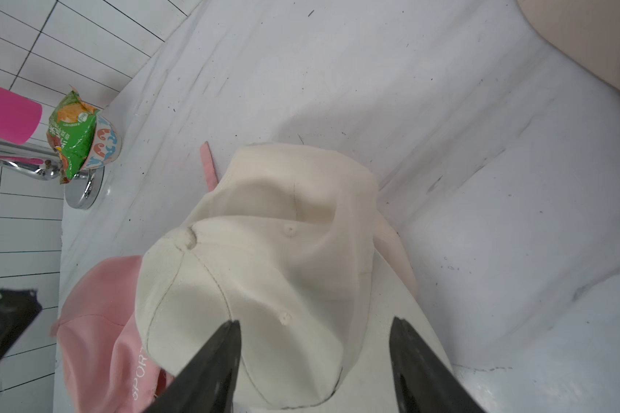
Along the tool's pointing axis, how far past the tip is the pink cap at pixel (x=112, y=375)? In centimetres, please. Tell me briefly.
Roughly 6 centimeters ahead of the tips.
In the image, to point at the pink cap at pixel (x=112, y=375), up or down for the end effector? Tell me briefly.
That's a move down.
Is the gripper currently to the right of the pink cap at pixel (x=112, y=375), so that it must move left? Write 1 for yes and 0 for no.
1
